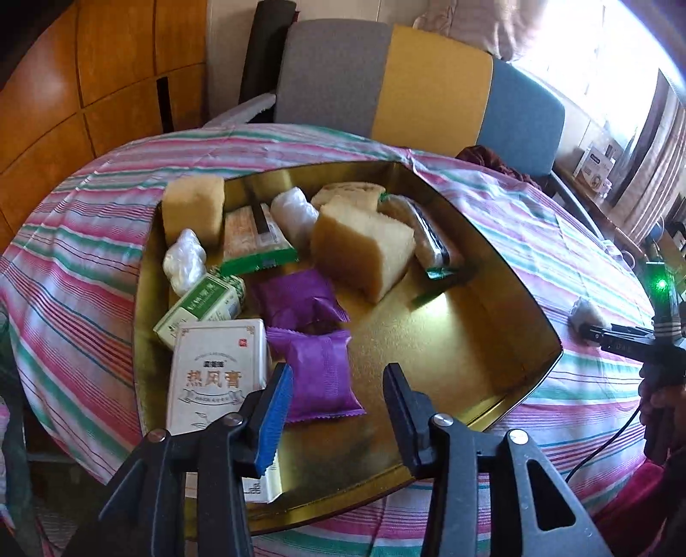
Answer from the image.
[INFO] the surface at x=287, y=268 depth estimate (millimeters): 223
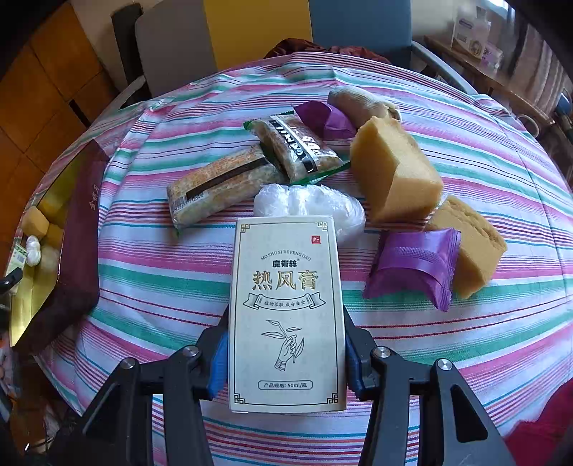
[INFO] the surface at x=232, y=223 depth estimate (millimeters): 176
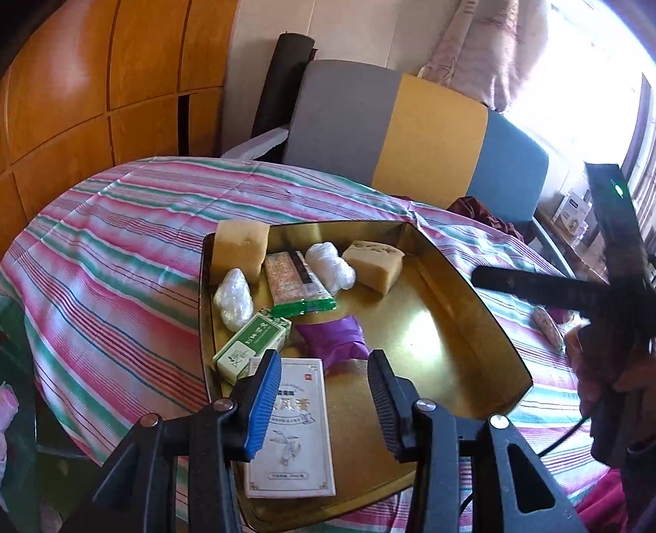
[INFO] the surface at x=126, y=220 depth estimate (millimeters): 337
